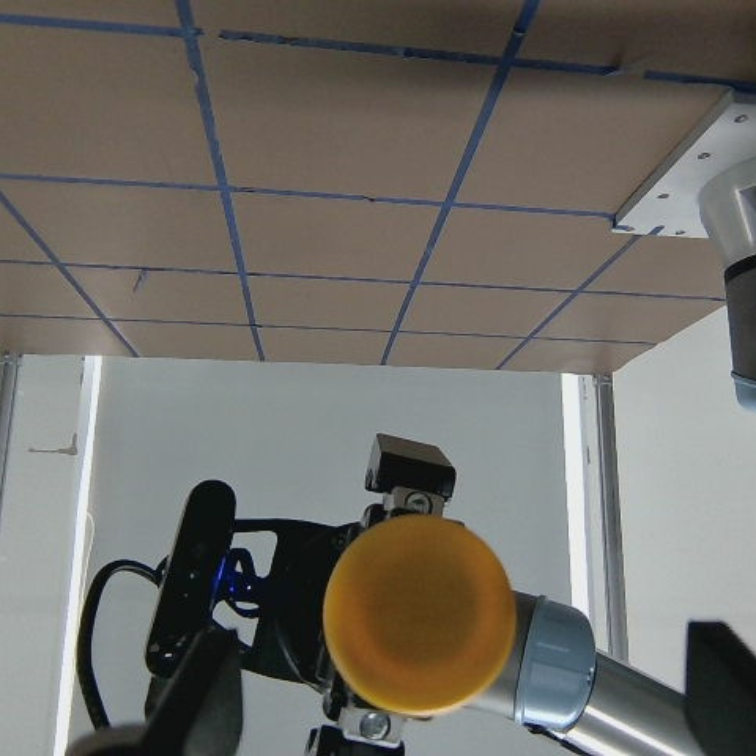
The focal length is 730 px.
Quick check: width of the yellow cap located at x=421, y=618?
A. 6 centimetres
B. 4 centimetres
A
